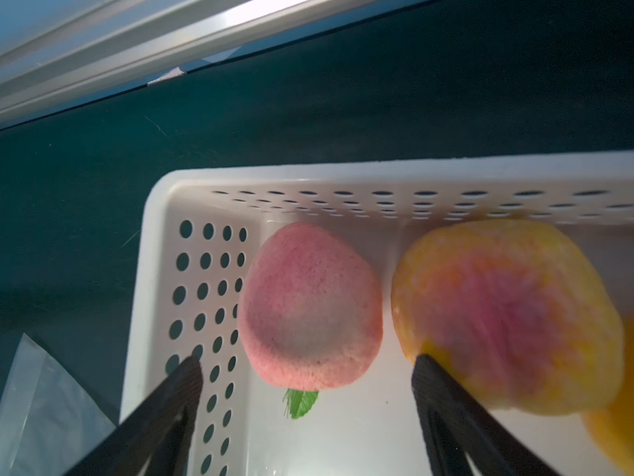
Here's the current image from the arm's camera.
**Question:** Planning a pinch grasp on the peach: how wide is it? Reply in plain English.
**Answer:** Maybe 6.3 cm.

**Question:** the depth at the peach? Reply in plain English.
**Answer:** The camera is 10.7 cm from the peach.

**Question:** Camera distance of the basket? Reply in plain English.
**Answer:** Depth: 11.6 cm.

